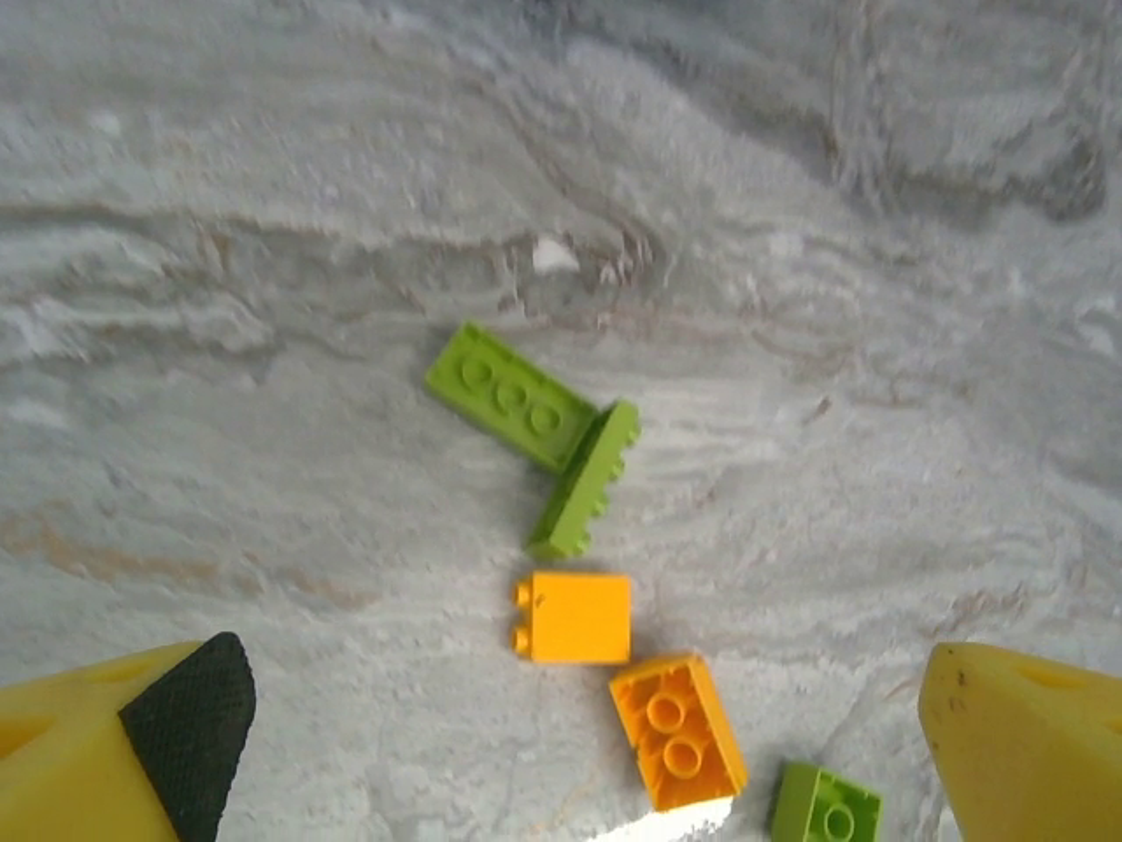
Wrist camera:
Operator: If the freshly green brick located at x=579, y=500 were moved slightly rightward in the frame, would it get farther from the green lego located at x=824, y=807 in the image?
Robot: no
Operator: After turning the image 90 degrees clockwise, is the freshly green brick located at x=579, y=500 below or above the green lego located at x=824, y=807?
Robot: above
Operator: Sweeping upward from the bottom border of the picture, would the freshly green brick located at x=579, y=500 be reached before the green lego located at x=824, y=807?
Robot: no
